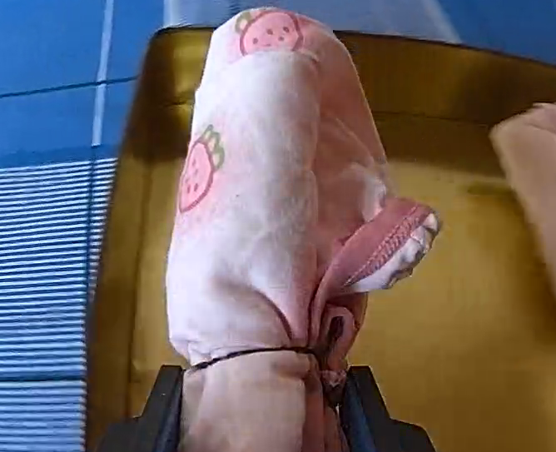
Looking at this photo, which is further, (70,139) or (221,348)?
(70,139)

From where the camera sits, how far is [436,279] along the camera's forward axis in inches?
8.88

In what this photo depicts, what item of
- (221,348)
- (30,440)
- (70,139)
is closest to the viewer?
(221,348)

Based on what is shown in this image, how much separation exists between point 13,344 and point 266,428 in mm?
148

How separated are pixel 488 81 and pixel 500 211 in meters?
0.070

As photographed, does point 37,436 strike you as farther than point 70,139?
No

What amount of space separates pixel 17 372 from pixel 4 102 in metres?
0.152

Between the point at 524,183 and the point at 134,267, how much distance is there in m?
0.182

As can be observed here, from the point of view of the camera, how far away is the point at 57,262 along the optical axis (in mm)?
215

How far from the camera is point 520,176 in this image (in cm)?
22.5

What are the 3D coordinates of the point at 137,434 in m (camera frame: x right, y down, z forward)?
(-0.027, 0.040, 0.091)

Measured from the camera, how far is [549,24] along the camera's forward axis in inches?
13.84

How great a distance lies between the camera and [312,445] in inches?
3.92

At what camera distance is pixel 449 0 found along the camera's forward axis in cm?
34.3

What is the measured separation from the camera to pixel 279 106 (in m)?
0.119

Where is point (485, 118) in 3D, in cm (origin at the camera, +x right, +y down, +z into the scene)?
(11.7, -6.0, 26.8)

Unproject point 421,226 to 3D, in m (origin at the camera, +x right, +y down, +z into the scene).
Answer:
(0.032, 0.000, 0.113)

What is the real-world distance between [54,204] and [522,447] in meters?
0.241

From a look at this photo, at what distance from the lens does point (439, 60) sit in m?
0.246

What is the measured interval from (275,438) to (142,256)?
13.9 cm

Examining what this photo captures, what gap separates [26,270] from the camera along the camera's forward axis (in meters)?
0.211

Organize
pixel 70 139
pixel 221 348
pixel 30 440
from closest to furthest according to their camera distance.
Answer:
pixel 221 348 < pixel 30 440 < pixel 70 139

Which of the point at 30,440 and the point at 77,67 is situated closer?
the point at 30,440
